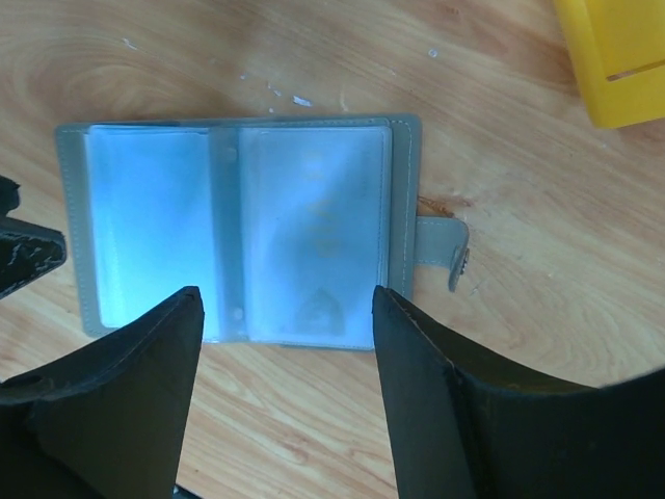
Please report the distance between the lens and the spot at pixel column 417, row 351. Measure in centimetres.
9.7 centimetres.
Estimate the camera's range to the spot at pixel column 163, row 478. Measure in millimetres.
100 millimetres.
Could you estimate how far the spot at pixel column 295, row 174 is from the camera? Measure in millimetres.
184 millimetres.
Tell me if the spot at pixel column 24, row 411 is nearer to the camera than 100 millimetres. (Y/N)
Y.
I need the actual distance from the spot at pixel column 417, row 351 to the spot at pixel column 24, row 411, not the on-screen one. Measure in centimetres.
7.3 centimetres.
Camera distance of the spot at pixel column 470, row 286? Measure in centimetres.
19.9 centimetres.
